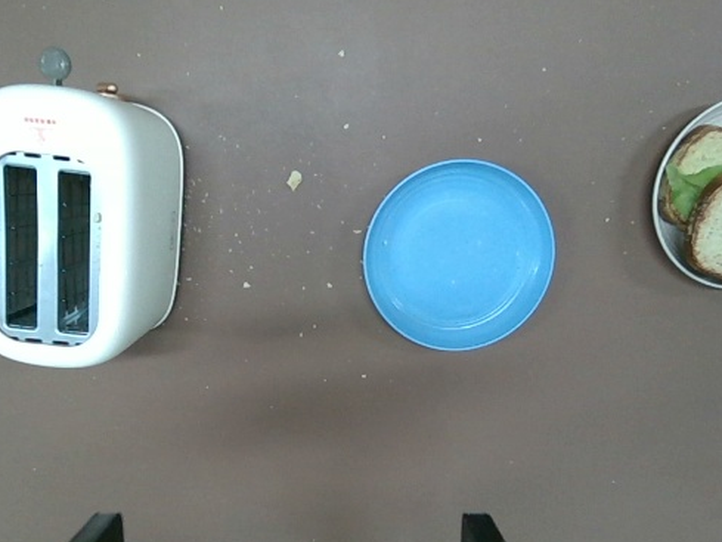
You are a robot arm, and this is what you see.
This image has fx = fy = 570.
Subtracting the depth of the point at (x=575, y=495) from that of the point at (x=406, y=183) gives -0.093 m.
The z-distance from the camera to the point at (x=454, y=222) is 0.611 m.
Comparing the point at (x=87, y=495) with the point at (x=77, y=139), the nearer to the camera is the point at (x=77, y=139).
